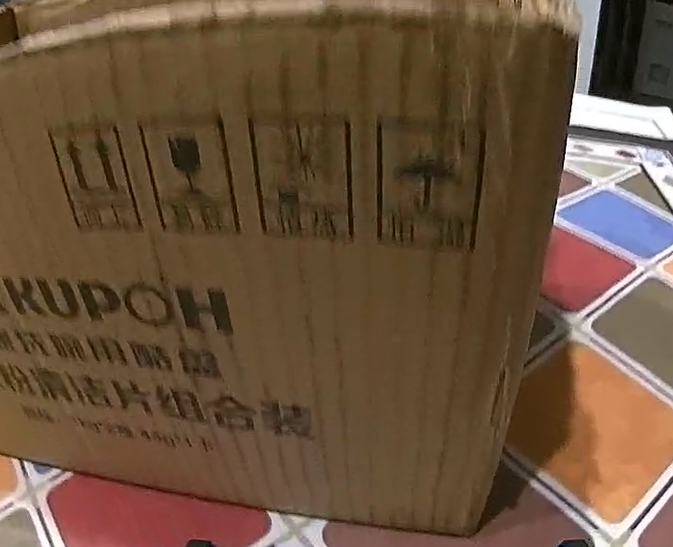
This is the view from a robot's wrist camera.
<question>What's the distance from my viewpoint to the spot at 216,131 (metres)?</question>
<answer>0.097 metres</answer>
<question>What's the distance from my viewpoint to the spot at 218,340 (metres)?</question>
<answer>0.128 metres</answer>
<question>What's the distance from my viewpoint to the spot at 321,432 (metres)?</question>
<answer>0.141 metres</answer>
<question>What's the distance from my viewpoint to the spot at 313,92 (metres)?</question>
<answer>0.090 metres</answer>
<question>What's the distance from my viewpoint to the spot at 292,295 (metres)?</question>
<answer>0.115 metres</answer>
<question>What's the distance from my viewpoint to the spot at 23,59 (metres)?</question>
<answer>0.094 metres</answer>
